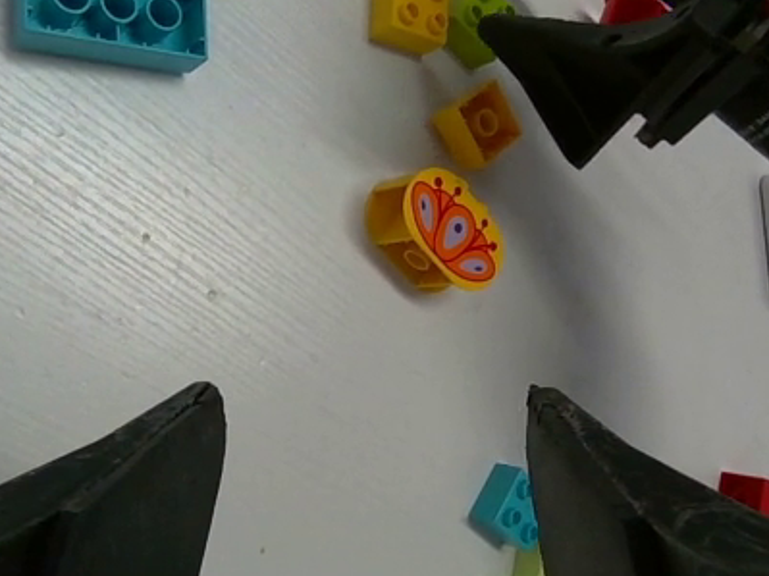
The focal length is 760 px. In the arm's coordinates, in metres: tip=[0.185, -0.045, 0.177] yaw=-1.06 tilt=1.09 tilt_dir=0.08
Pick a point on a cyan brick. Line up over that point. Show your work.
Cyan brick: pixel (108, 4)
Going straight down, the gripper lands at: (106, 378)
Error right in the image ≈ -0.008 m
Error up in the image ≈ 0.134 m
Image right, in the arm's axes = (cos(yaw), sin(yaw)) = (cos(-1.06), sin(-1.06)) = (0.489, -0.872)
Image up, in the arm's axes = (-sin(yaw), cos(yaw)) = (0.872, 0.489)
Move = error right · image right + error up · image up = -0.008 · (0.489, -0.872) + 0.134 · (0.872, 0.489) = (0.113, 0.073) m
New position = tip + move = (0.185, -0.045) + (0.113, 0.073) = (0.298, 0.028) m
Distance to move = √(0.113² + 0.073²) = 0.135 m
Lined up before the move (within 0.02 m)? 0.135 ≥ 0.02, so no
